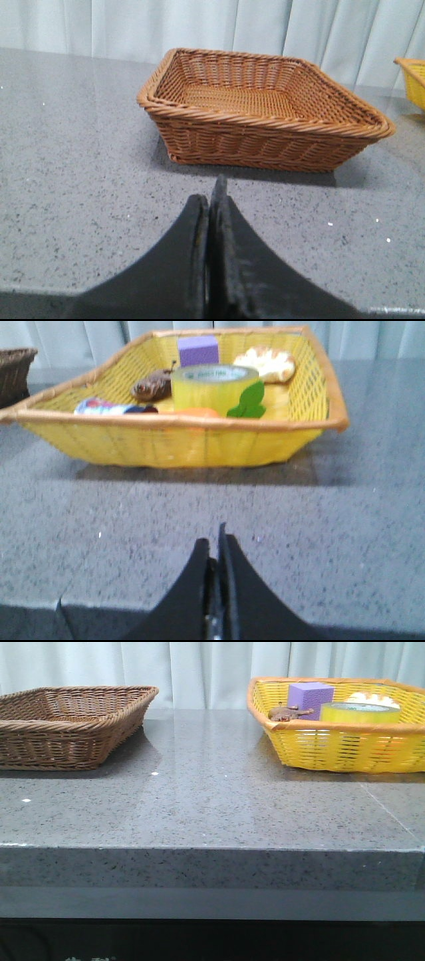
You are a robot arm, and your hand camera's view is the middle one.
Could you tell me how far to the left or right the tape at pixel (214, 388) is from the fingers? Left by 0.001 metres.
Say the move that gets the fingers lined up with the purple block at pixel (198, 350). Left by 0.023 metres / up by 0.070 metres.
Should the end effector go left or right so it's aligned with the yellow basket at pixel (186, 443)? Left.
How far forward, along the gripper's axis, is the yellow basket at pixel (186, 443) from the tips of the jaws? 0.169 metres.
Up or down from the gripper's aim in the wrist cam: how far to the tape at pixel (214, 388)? Up by 0.031 metres.
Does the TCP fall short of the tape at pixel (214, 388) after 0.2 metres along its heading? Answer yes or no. Yes.
